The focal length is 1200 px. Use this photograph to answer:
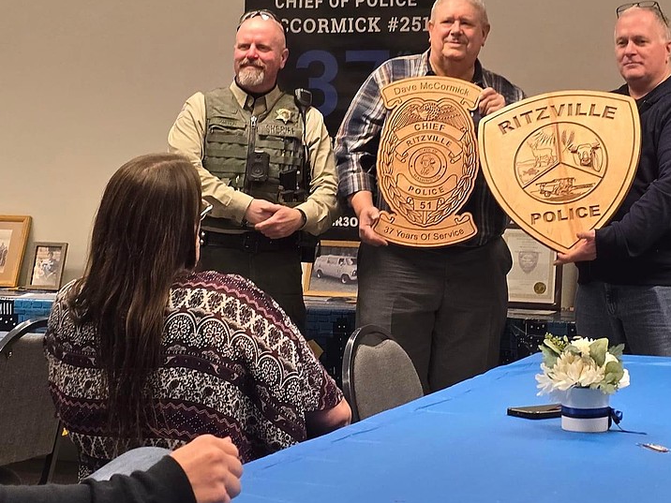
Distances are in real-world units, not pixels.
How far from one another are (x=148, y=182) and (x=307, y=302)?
2781mm

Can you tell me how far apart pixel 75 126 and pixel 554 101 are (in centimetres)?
283

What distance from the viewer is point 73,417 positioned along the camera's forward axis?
218 cm

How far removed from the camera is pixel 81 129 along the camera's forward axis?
577 centimetres

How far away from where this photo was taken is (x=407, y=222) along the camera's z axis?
12.8ft

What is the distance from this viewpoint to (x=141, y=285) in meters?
2.10

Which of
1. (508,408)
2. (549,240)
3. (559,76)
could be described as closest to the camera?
(508,408)

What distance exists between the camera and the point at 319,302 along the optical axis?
4.91 m

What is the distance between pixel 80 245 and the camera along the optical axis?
227 inches

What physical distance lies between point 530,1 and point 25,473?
306cm

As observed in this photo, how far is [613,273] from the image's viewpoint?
11.7 feet

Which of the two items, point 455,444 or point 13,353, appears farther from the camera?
point 13,353

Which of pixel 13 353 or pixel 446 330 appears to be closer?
pixel 13 353

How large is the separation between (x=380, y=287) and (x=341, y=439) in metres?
2.10

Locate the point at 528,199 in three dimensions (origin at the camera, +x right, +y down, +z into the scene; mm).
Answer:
(592, -161, 3676)

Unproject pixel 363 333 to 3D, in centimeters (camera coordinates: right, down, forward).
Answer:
(6, 19, 278)

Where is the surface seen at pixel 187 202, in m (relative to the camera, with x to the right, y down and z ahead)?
(-0.26, -0.09, 2.17)

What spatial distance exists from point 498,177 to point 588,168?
0.94 ft

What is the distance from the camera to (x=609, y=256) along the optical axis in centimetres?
352

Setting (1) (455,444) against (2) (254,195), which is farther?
(2) (254,195)

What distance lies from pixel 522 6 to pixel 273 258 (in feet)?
5.91

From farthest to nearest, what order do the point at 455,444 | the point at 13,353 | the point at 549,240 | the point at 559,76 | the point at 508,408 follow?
the point at 559,76, the point at 549,240, the point at 13,353, the point at 508,408, the point at 455,444

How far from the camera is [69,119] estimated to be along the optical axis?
5789 millimetres
